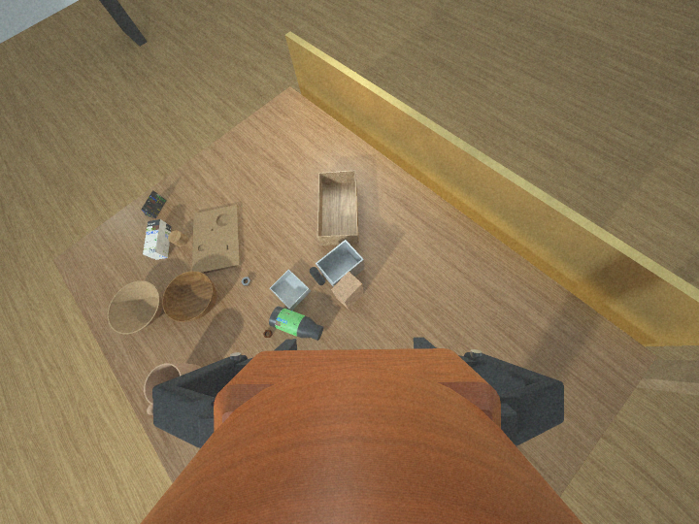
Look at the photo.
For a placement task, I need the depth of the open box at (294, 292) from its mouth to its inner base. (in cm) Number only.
2

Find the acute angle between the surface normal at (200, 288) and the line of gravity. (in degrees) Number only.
0

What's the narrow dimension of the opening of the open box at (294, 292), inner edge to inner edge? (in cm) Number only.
6

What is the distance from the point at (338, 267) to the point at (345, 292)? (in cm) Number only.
12

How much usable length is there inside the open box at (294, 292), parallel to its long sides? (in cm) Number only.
6

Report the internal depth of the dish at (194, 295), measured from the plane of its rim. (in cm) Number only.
4

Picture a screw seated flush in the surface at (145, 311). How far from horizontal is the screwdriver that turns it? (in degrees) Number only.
90

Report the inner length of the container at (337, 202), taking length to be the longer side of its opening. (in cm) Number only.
17

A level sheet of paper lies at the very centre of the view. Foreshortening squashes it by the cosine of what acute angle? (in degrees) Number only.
20

